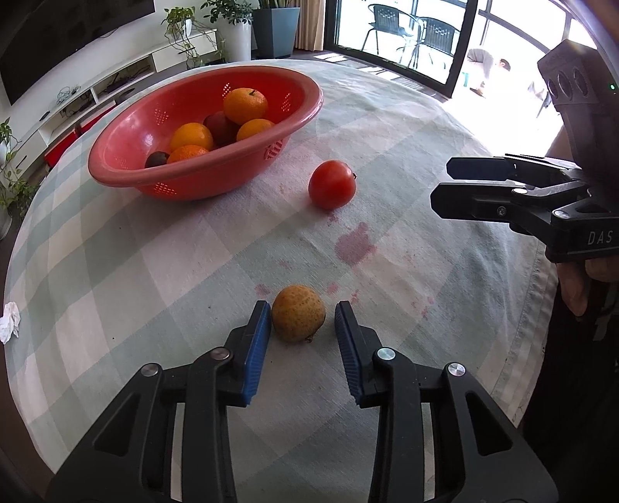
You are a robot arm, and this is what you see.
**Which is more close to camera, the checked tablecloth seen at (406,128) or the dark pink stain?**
The dark pink stain

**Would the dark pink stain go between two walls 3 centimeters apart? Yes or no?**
Yes

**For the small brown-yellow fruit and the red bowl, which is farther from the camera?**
The red bowl

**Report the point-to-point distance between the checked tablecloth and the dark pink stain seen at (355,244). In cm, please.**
About 17.8 centimeters

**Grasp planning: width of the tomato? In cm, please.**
About 3.5 centimeters

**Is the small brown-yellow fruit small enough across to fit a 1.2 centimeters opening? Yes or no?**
No

